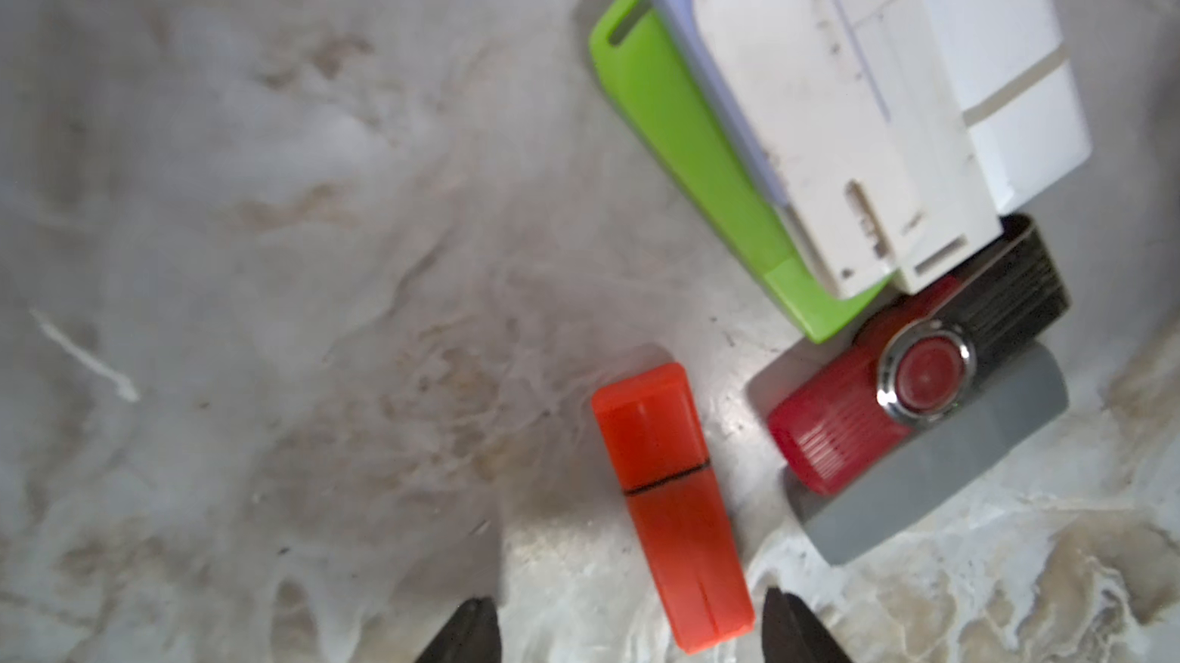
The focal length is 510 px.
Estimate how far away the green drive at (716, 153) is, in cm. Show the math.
Physical span ≈ 5.5 cm
Edges: (602, 15), (851, 318)
Apparent span = √((851 − 602)² + (318 − 15)²) = 392 px
Distance = focal length × physical span / apparent span = 510 × 5.5 / 392 = 7.2 cm
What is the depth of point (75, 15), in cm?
6.2
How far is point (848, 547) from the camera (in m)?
0.097
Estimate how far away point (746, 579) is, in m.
0.102
